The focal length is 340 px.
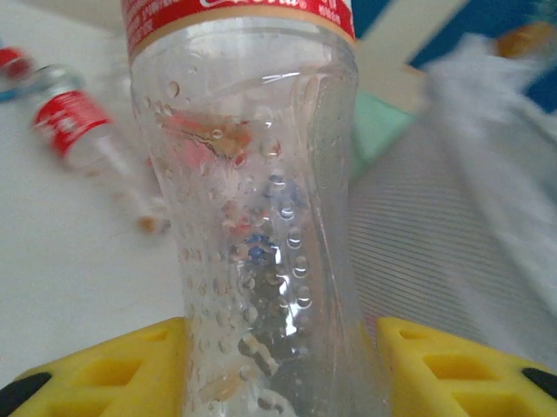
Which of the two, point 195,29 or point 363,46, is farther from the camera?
point 363,46

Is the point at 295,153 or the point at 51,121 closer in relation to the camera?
the point at 295,153

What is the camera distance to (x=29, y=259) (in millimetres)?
290

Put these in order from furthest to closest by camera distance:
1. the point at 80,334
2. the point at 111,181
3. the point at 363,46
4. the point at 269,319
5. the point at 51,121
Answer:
the point at 363,46 > the point at 111,181 > the point at 51,121 > the point at 80,334 > the point at 269,319

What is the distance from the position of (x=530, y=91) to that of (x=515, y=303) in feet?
2.715

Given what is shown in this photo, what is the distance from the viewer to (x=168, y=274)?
34.7 centimetres

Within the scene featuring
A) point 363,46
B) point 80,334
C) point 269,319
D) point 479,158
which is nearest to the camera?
point 269,319

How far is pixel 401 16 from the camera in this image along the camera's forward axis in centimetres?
59.7

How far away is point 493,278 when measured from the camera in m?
0.157

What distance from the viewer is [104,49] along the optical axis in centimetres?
46.1

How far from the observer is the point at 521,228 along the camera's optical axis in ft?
0.480

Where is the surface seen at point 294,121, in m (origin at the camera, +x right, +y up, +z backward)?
(0.004, 0.021, -0.083)

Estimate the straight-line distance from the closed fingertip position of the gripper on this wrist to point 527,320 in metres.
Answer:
0.116

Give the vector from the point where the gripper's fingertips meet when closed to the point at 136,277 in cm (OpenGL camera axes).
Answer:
(-13.9, -3.2, -23.5)

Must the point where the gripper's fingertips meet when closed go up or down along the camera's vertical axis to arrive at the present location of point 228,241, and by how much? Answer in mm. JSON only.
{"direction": "up", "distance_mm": 27}

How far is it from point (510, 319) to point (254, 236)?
0.448ft

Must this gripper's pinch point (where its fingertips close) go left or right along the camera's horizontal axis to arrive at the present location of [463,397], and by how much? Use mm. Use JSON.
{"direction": "right", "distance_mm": 29}

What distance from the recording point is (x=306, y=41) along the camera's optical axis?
0.082 m

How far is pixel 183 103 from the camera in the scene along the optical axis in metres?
0.082

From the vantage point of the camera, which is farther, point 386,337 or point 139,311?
point 139,311

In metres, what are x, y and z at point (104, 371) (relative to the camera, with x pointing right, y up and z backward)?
(-0.037, -0.035, -0.071)

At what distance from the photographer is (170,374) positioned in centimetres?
7.0

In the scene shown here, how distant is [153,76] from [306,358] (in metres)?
0.075

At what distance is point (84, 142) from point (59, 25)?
240 millimetres

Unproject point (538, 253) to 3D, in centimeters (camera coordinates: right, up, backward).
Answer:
(10.7, -1.9, -14.0)

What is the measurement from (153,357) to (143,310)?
0.274 metres
